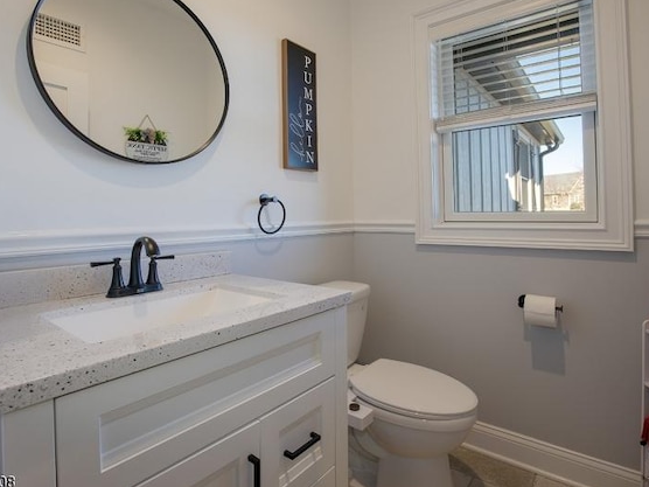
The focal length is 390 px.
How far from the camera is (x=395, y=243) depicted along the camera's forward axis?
203 cm

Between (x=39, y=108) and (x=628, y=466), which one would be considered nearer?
(x=39, y=108)

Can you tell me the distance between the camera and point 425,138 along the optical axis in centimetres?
188

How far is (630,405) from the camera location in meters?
1.48

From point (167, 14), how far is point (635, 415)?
2218mm

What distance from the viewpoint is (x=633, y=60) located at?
4.66 feet

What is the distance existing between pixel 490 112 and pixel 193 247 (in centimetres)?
141

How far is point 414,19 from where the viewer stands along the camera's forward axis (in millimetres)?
1901

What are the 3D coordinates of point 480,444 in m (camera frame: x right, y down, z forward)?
(0.74, 0.95, 1.83)

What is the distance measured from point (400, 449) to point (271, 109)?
1.42 m

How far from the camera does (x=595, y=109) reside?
152 centimetres

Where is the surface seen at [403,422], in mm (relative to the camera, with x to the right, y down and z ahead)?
(268, 607, 1316)

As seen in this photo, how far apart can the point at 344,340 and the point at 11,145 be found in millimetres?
991

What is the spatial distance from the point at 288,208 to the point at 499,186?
1002 mm

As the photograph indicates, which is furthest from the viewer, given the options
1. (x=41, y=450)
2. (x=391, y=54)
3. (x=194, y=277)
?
(x=391, y=54)

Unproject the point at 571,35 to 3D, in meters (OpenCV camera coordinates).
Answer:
(1.02, -0.86, 1.60)

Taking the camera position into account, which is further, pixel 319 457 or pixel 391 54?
pixel 391 54

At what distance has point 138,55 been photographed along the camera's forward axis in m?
1.22

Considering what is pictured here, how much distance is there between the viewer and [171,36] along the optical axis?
1.30 m

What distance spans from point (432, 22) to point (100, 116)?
1.54 metres

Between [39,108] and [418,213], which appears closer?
[39,108]

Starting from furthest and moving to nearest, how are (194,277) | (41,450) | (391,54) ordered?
(391,54), (194,277), (41,450)

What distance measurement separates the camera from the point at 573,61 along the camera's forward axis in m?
1.59
